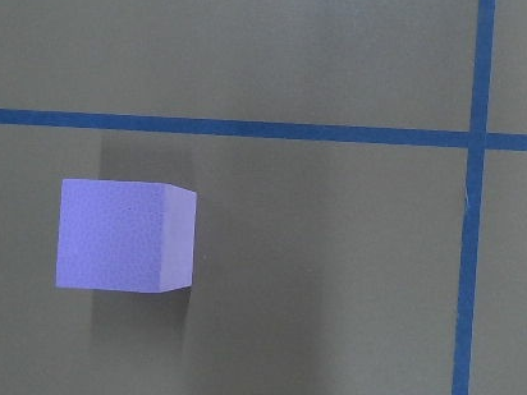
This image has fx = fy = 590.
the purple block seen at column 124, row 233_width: 3 in
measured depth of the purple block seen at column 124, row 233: 13 in
